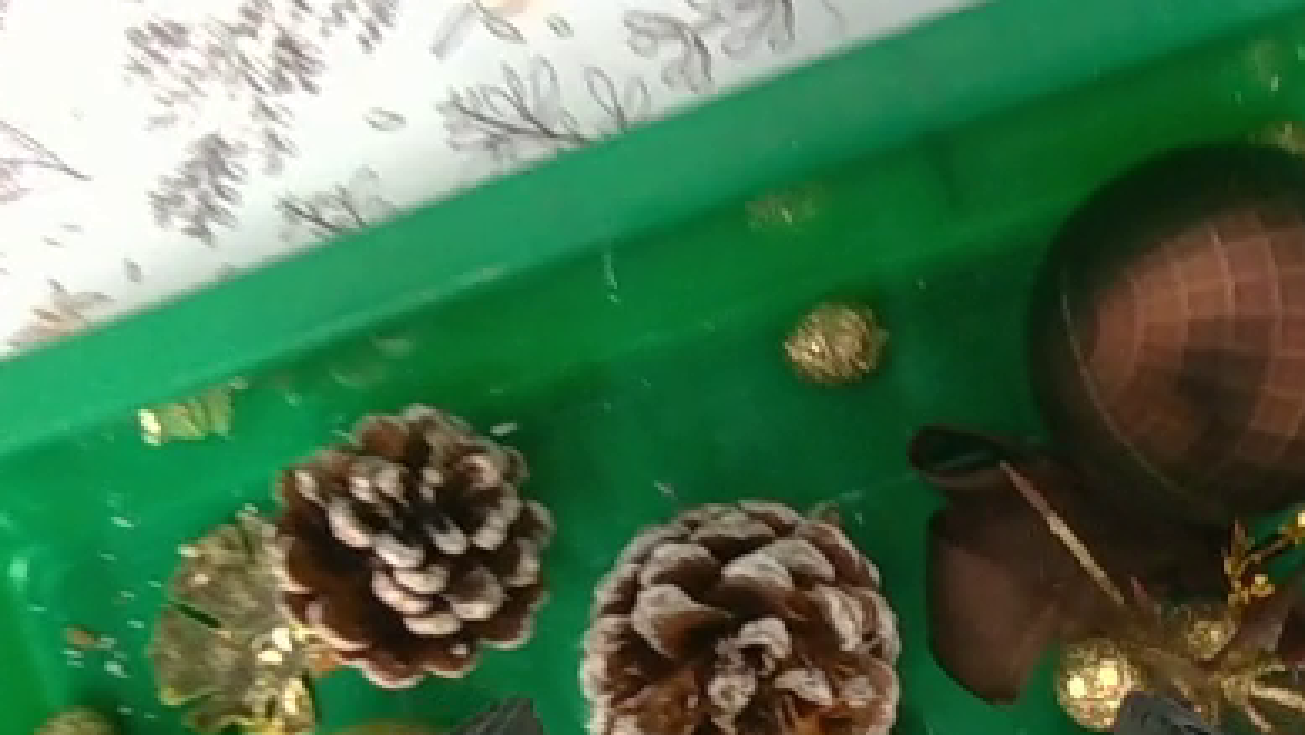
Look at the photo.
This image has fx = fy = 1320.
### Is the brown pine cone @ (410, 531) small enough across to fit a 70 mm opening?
Yep

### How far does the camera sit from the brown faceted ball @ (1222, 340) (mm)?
151 mm

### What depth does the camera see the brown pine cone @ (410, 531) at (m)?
0.176 m

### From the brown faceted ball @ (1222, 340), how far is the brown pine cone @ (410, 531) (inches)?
4.2 in

